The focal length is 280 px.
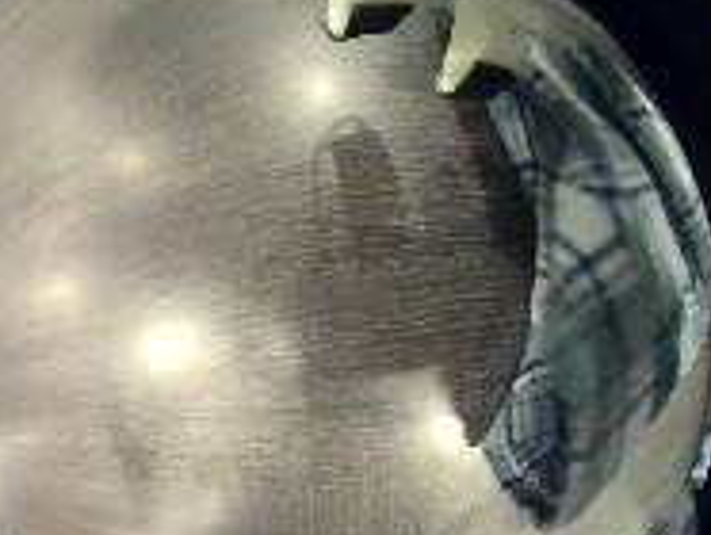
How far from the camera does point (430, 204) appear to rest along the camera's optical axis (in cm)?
10.1

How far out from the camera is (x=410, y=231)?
0.325 feet

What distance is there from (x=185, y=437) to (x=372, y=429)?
7.4 cm

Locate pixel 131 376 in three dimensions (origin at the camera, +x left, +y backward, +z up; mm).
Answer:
(87, -84, -40)

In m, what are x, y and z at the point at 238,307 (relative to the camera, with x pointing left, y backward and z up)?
(0.038, -0.091, -0.012)

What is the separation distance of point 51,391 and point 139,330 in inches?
2.91

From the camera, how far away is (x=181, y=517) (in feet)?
0.264

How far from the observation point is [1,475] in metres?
0.057

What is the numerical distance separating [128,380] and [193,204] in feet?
0.252

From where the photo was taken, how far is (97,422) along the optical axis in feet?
0.259

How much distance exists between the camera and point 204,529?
82 millimetres

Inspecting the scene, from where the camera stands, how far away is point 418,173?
101mm

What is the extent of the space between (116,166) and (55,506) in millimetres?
218

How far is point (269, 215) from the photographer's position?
0.310 ft

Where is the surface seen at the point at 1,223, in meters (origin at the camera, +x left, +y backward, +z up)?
(0.177, -0.079, 0.046)

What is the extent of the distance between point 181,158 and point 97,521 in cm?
20.4

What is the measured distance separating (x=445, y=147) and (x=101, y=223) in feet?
0.428

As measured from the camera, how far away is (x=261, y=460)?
0.088 m
